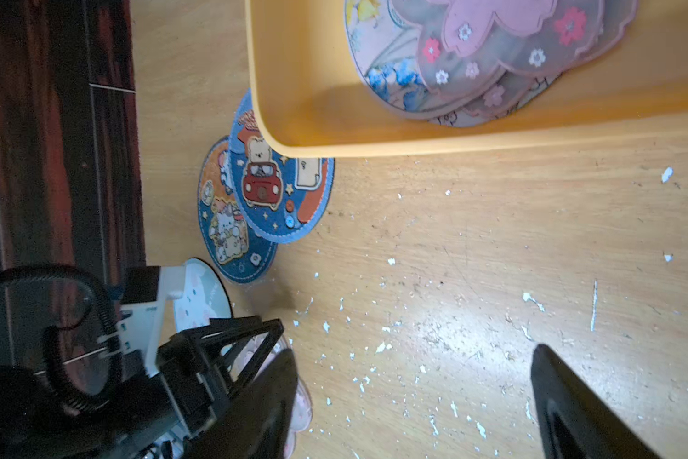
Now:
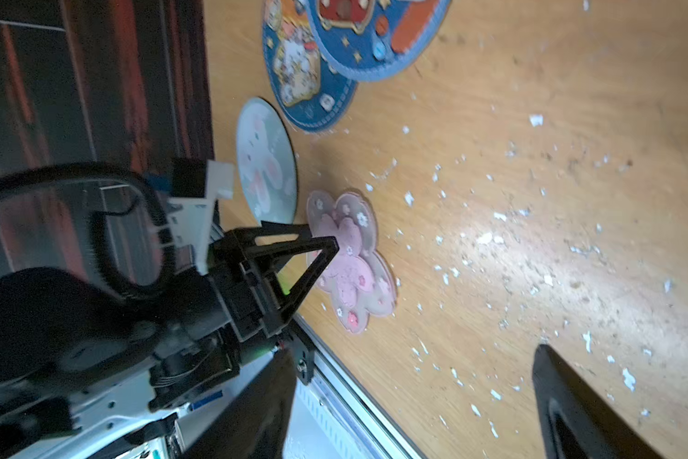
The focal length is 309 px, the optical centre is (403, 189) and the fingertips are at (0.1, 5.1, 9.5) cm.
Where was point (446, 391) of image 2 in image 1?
out of view
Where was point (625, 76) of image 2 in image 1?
[426, 233]
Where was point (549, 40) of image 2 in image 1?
[387, 214]
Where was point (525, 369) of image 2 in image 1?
[427, 446]
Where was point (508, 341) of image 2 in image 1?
[411, 427]
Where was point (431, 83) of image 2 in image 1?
[328, 241]
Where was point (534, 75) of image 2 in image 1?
[384, 234]
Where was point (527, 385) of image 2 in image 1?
out of view
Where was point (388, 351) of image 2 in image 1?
out of view
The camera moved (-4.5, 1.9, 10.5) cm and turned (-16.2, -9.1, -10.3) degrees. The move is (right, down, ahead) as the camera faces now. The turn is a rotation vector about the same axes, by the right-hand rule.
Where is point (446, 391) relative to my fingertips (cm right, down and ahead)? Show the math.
Same point in image 1: out of view, so can't triangulate
Estimated depth ≈ 26.1 cm
Right of the camera ≈ 3.6 cm
Down from the camera ≈ 15.9 cm
From the fingertips = (right, down, depth) - fingertips = (3.6, 15.9, 26.1) - (0.1, 5.1, 9.5) = (3.5, 10.8, 16.6) cm
Between the fingers? no
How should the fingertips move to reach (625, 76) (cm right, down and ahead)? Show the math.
Same point in image 1: (426, 233)
Lens distortion: small
Corrected for the turn = (426, 233) rotated by (16.2, 9.1, 10.3) degrees = (476, 153)
Disparity in x = 476 - 625 = -149 px
Pixels from centre = 476 - 403 = 73 px
Depth = (focal length * move right - pixels from centre * move ahead) / disparity = (309 * (-4.5) - 73 * 10.5) / (-149) = (-1390.5 - 766.5) / (-149) = -2157 / (-149) = 14.5 cm
Right of the camera ≈ 10.4 cm
Down from the camera ≈ -4.9 cm
From the fingertips = (right, down, depth) - fingertips = (10.4, -4.9, 14.5) - (0.1, 5.1, 9.5) = (10.3, -10.0, 5.0) cm
Between the fingers? no
